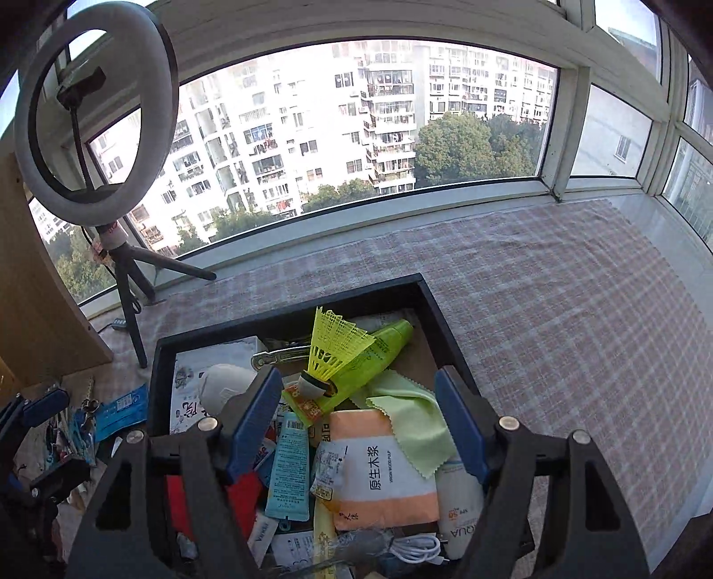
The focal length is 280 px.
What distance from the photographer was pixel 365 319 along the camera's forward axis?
0.318 meters

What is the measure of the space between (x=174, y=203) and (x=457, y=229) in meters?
0.475

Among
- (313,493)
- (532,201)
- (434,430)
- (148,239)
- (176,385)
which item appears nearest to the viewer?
(313,493)

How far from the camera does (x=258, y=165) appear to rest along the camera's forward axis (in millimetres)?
363

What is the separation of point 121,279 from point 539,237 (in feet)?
2.158

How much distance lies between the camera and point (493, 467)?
5.8 cm

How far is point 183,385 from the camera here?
0.256 meters

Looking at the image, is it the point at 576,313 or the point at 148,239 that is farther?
the point at 148,239

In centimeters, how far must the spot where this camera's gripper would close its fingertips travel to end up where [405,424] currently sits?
11.0

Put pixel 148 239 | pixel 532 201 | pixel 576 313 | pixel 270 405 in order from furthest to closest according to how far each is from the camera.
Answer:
1. pixel 532 201
2. pixel 148 239
3. pixel 576 313
4. pixel 270 405

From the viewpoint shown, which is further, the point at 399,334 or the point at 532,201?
the point at 532,201

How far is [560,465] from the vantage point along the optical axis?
2.14 inches

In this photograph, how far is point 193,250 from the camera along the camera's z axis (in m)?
0.430

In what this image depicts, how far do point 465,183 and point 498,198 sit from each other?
7.4 centimetres

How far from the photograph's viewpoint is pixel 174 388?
10.06 inches

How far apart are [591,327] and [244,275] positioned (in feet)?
1.753

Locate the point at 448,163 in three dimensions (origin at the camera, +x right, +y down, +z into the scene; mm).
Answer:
(168, -245, 443)

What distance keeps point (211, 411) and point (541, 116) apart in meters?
0.706

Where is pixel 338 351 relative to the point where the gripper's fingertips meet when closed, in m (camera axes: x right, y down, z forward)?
(-0.017, 0.010, 0.105)

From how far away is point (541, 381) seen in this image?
25.8 cm

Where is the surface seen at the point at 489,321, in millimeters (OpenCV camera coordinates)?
(166, 31, 316)

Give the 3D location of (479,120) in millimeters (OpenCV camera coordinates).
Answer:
(218, -315, 380)

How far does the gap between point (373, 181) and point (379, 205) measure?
4.5 cm

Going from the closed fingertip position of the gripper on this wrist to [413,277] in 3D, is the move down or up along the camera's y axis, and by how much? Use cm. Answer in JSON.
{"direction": "up", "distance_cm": 5.9}

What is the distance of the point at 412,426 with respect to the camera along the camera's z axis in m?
0.205

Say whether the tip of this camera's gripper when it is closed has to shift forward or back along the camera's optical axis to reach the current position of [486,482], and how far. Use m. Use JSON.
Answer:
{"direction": "back", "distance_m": 0.072}

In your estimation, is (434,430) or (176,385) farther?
(176,385)
